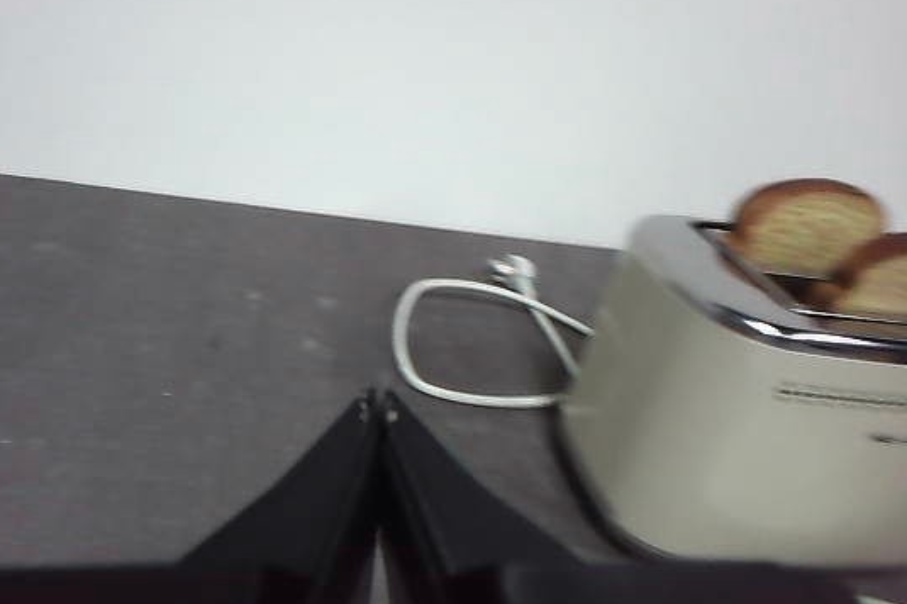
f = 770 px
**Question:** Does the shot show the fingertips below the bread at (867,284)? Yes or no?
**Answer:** Yes.

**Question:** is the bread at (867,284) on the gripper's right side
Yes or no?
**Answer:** yes

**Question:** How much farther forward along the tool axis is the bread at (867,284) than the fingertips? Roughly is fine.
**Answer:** Roughly 26 centimetres.

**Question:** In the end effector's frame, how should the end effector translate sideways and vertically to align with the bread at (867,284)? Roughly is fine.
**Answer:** The in-plane displacement from the gripper axis to the bread at (867,284) amounts to 26 centimetres right and 8 centimetres down.

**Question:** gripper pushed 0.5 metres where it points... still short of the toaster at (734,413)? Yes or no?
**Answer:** no

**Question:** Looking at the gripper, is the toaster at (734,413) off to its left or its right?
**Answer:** I'm going with right.

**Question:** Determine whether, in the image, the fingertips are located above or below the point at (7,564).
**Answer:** The fingertips appear above the point at (7,564) in the image.

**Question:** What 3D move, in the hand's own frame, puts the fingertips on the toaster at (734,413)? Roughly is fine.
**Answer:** You'd move 19 centimetres right, 15 centimetres down and 24 centimetres forward.

